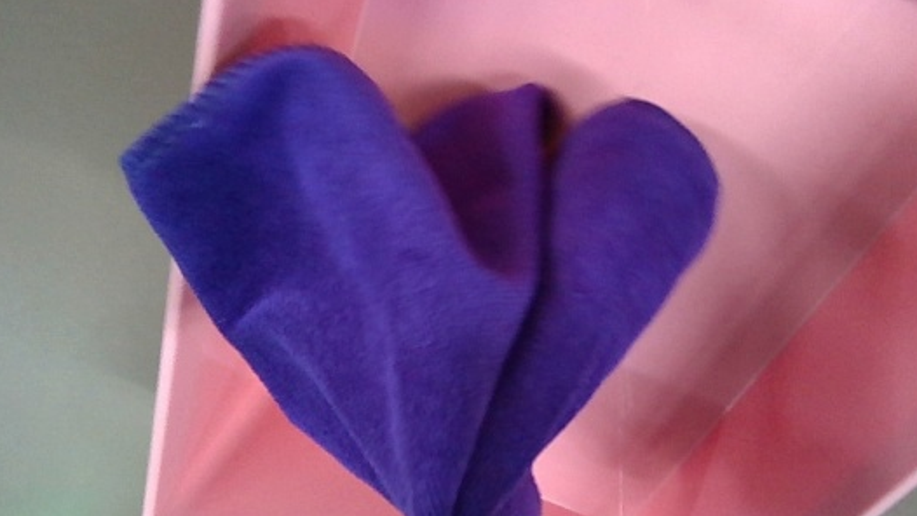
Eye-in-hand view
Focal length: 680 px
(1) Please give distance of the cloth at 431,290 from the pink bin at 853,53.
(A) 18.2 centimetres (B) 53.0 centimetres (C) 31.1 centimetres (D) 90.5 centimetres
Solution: (A)
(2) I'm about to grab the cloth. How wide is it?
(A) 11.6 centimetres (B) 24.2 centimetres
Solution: (A)
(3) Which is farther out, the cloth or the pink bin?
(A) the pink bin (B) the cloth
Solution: (A)
